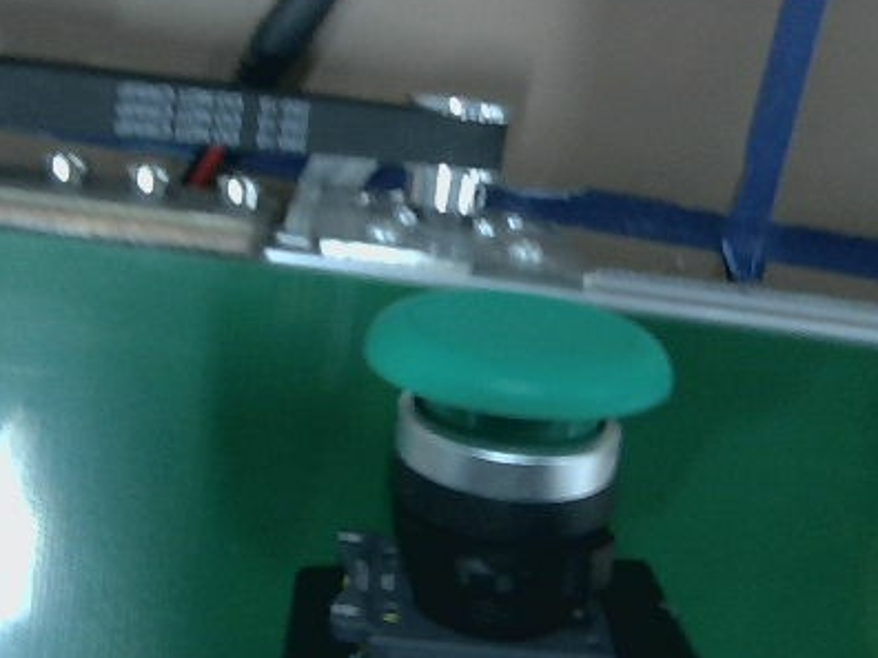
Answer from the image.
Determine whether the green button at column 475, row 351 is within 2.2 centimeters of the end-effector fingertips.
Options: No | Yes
No
